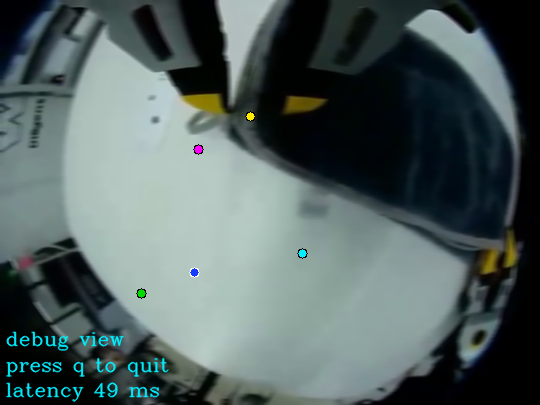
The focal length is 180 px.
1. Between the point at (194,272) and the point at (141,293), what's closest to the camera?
point at (194,272)
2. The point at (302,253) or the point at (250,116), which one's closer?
point at (250,116)
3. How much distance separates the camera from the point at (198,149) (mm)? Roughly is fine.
164
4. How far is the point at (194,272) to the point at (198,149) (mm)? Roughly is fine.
142
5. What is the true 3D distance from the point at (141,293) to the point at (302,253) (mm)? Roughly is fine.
322
